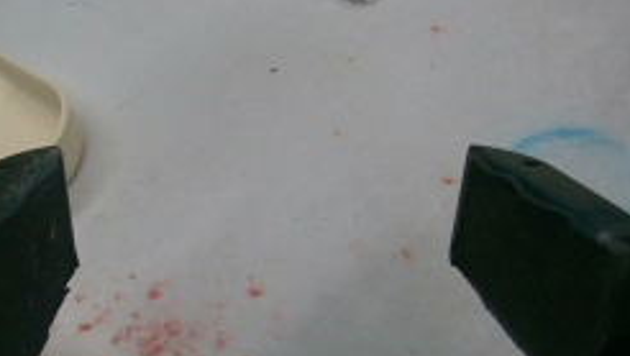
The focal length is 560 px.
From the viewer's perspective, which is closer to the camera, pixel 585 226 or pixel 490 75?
pixel 585 226

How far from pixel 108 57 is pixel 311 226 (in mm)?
135

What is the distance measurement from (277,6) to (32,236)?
0.610ft

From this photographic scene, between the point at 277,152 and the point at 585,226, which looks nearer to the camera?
the point at 585,226

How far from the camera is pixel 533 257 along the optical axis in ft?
0.302

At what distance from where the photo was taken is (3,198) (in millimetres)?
80

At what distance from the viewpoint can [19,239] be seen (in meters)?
0.079

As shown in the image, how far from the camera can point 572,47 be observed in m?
0.206

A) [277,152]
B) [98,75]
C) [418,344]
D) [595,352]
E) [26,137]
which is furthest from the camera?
[98,75]

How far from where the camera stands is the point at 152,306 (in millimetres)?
163

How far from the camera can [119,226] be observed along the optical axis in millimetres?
184

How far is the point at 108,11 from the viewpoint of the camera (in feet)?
0.878

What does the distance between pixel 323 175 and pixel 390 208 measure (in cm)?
2.5

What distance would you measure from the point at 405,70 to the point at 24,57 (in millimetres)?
179

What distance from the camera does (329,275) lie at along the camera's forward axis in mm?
163

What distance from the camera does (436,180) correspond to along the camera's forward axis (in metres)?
0.179

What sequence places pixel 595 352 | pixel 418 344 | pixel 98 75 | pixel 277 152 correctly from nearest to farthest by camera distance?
1. pixel 595 352
2. pixel 418 344
3. pixel 277 152
4. pixel 98 75

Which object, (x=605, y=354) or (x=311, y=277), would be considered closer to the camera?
(x=605, y=354)

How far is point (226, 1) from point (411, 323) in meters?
0.173

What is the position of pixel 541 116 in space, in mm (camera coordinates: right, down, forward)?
(71, -19, 190)

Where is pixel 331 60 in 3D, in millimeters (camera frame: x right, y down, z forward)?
(5, -45, 221)

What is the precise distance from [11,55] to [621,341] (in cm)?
27.4

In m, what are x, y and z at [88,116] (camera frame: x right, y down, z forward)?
(-0.094, -0.026, 0.222)
